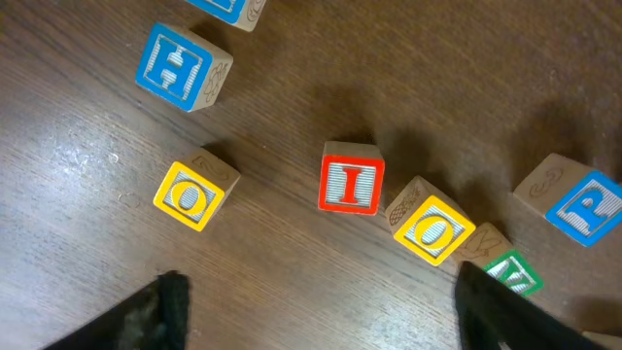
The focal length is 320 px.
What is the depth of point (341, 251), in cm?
20.2
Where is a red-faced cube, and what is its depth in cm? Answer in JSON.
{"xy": [353, 161], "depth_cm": 15.1}
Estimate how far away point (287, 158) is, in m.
0.185
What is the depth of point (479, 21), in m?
0.154
